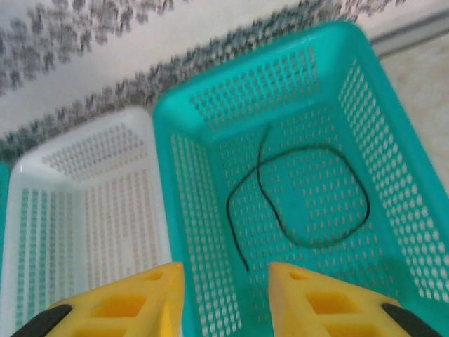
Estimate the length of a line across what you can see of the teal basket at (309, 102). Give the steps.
Physical size ≈ 26.4 cm
Opposite edges: (165, 209), (434, 173)
Size in pixels = √((434 − 165)² + (209 − 173)²) = 271 px
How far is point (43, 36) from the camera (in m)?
0.313
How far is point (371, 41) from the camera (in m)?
0.398
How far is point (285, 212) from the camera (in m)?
0.368
